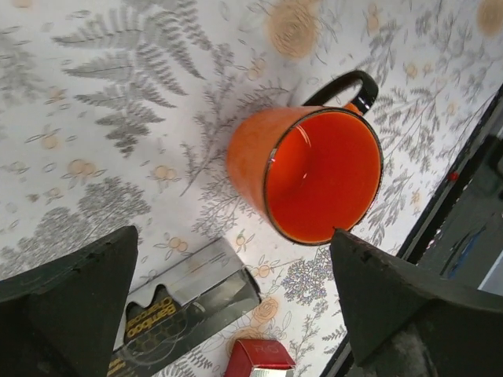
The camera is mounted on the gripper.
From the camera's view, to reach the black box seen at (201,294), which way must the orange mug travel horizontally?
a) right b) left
b)
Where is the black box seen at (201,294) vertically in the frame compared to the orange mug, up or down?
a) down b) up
a)
